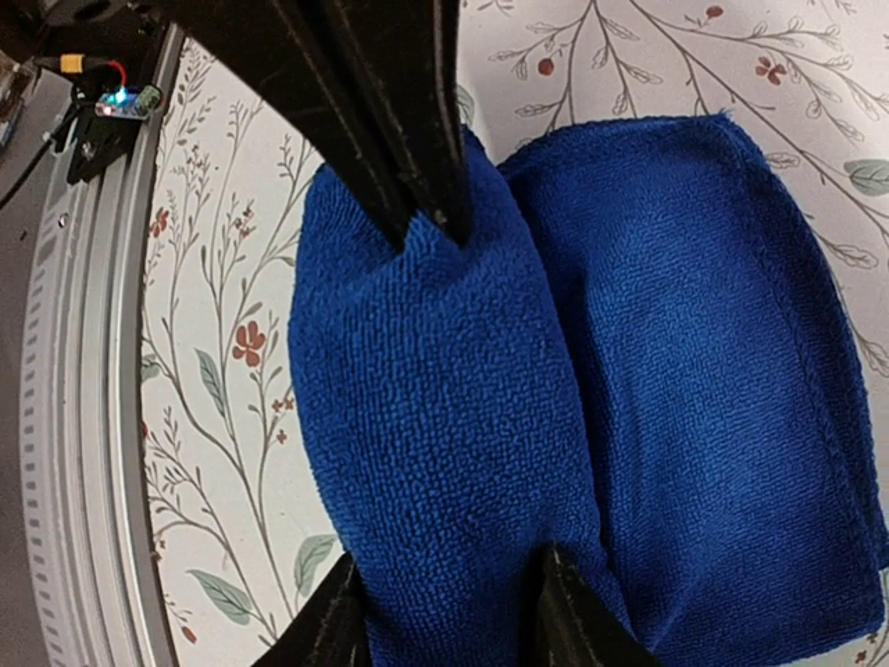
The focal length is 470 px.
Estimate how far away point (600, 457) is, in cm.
10.7
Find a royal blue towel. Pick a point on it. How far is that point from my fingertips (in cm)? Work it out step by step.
Where the fingertips would meet: at (452, 572), depth: about 9.3 cm
Royal blue towel: at (439, 409), depth: about 7.7 cm
Forward = object depth - fingertip depth = 7.7 - 9.3 = -1.6 cm
Right of the fingertips: about -0.3 cm
Down from the fingertips: about -3.9 cm
Straight-line distance = sqrt(forward^2 + right^2 + down^2) = sqrt((-1.6)^2 + (-0.3)^2 + (-3.9)^2) = 4.2 cm
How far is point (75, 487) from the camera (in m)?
0.18
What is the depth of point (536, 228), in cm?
12.5
